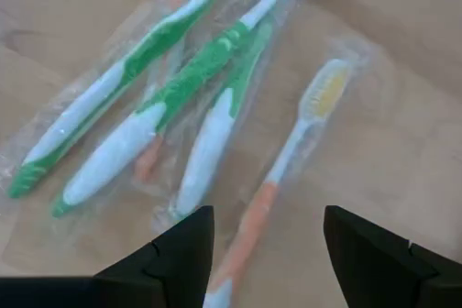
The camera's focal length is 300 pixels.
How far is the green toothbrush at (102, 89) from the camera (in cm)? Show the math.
Physical size: about 1.2 cm
Edges: (95, 82), (114, 101)
Apparent size = sqrt((114 - 95)^2 + (101 - 82)^2) = 27 px
Depth = focal length * physical size / apparent size = 300 * 1.2 / 27 = 13.3 cm
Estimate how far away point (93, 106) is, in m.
0.139
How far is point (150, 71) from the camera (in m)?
0.140
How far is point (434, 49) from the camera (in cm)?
14.9
